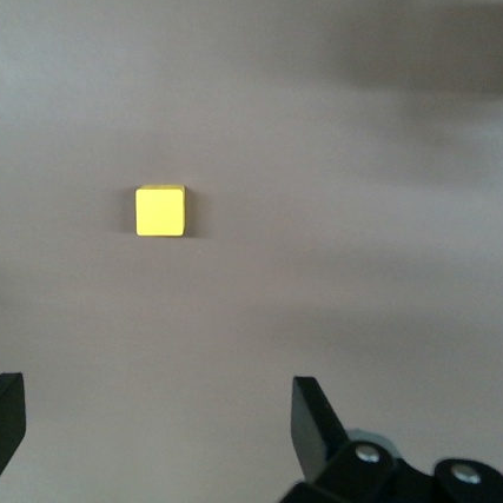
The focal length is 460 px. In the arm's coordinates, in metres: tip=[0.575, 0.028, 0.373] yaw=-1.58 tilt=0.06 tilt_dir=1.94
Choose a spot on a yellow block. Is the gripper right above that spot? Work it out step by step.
Yellow block: pixel (159, 203)
Going straight down, the gripper lands at: (198, 229)
Gap right in the image ≈ -0.038 m
Gap up in the image ≈ 0.035 m
Image right, in the arm's axes = (cos(yaw), sin(yaw)) = (cos(-1.58), sin(-1.58)) = (-0.009, -1.000)
Image up, in the arm's axes = (-sin(yaw), cos(yaw)) = (1.000, -0.009)
Move = gap right × image right + gap up × image up = -0.038 × (-0.009, -1.000) + 0.035 × (1.000, -0.009) = (0.035, 0.038) m
Goal = tip + move = (0.575, 0.028) + (0.035, 0.038) = (0.610, 0.066) m
Distance to move = √(0.035² + 0.038²) = 0.052 m
Lined up (within 0.02 m)? 0.052 ≥ 0.02, so no
